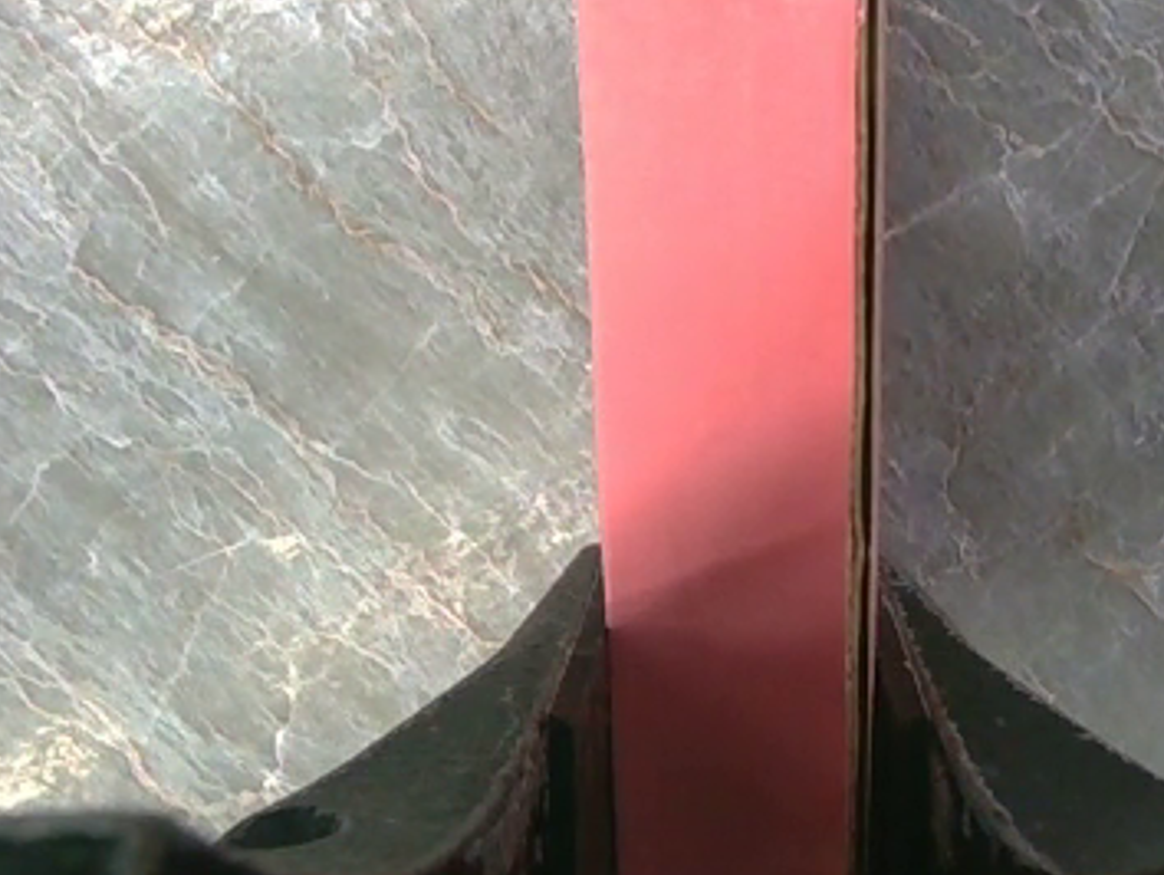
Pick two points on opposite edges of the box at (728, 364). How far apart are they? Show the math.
True span ≈ 2.2 cm
Edge pixels: (595, 366), (854, 363)
Apparent span = √((854 - 595)² + (366 - 363)²) = 259 px
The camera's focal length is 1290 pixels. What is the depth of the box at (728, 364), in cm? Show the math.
Depth = focal length · true span / apparent span = 1290 · 2.2 / 259 = 11.0 cm
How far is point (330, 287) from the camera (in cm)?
18.6
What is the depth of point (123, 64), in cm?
17.9
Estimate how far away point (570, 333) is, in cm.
18.8
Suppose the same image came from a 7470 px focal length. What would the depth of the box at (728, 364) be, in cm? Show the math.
Depth = focal length · true span / apparent span = 7470 · 2.2 / 259 = 63.5 cm
